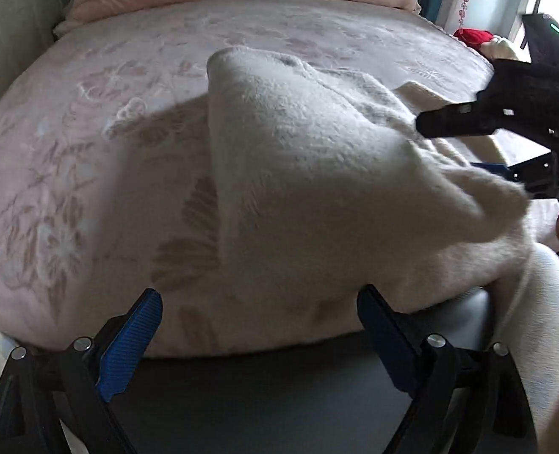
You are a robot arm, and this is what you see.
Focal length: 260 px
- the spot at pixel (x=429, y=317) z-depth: 182mm.
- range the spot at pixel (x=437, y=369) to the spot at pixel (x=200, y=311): 141mm.
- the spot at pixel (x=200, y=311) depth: 158mm.
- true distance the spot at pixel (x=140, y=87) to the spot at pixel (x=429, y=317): 421mm.
